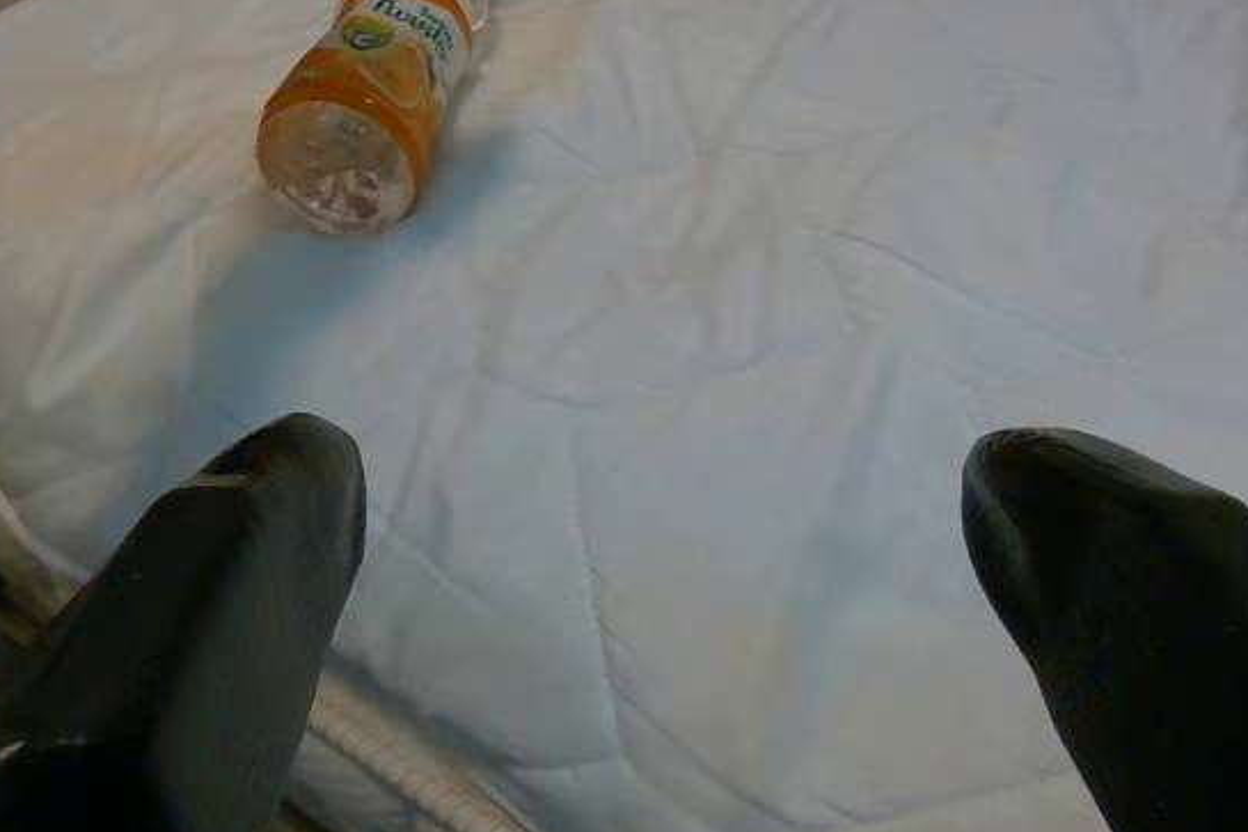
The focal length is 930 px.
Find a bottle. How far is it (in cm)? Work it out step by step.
Position in the image: (353, 118)
Opposite edges: (320, 42), (451, 90)
Size in pixels = √((451 − 320)² + (90 − 42)²) = 140 px
Physical size ≈ 5.1 cm
Depth = focal length × physical size / size in pixels = 930 × 5.1 / 140 = 33.9 cm
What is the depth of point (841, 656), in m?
0.223
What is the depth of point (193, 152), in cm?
40.2
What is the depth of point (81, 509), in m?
0.323
